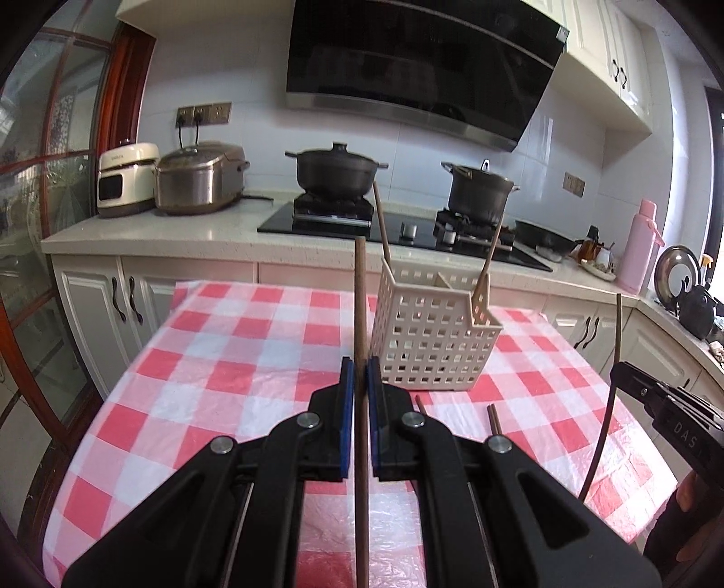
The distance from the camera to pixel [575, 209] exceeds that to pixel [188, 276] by 598mm.
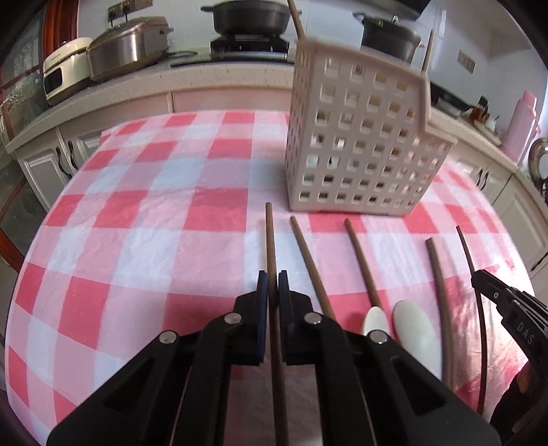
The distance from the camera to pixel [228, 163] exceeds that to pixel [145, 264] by 96mm.
